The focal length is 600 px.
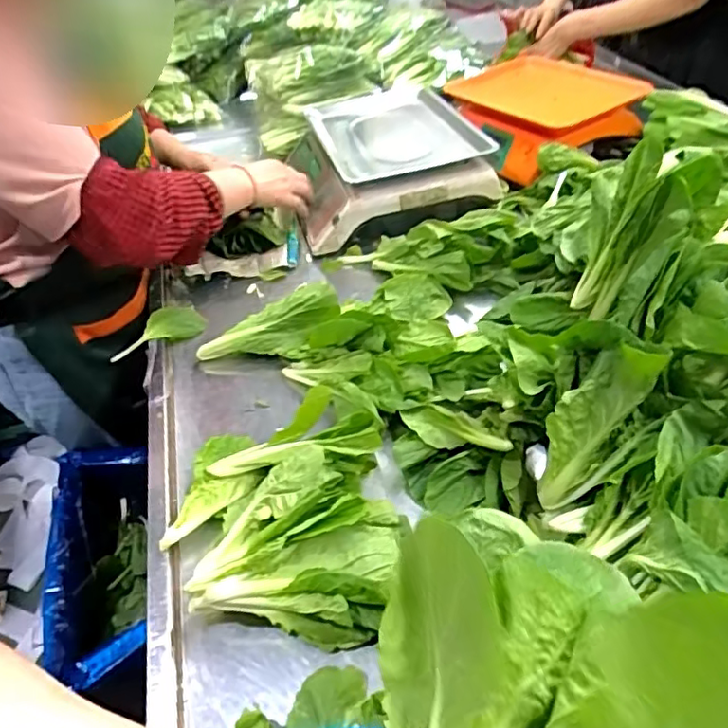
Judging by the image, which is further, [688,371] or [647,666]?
[688,371]

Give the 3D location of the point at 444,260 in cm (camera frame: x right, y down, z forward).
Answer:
(11.0, -14.3, 82.1)

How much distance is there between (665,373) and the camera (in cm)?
46.5

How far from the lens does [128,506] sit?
1.027 meters

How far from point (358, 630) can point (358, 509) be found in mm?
101

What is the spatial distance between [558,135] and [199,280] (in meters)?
0.616

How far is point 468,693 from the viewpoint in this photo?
29.3 centimetres

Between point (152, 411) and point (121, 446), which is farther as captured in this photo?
point (121, 446)

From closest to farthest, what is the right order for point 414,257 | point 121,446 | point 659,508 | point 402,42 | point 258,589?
point 659,508 < point 258,589 < point 414,257 < point 121,446 < point 402,42

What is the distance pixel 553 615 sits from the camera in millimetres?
314

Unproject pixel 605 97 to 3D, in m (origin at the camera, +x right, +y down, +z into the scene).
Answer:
(0.394, -0.436, 0.977)

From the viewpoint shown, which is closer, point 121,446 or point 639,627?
point 639,627

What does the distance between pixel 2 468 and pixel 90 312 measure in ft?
3.899

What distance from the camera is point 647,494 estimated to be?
45.5 cm

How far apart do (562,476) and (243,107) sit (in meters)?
1.117

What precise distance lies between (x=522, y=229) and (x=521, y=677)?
677 mm

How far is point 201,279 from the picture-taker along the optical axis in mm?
923

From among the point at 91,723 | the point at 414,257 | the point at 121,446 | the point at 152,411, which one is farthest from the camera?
the point at 121,446

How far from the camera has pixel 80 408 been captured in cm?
93.3

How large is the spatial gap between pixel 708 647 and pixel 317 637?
0.334 metres

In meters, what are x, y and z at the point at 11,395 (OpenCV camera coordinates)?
(-0.534, 0.048, 0.906)

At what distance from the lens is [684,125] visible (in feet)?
3.150

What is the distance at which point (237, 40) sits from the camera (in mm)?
1259
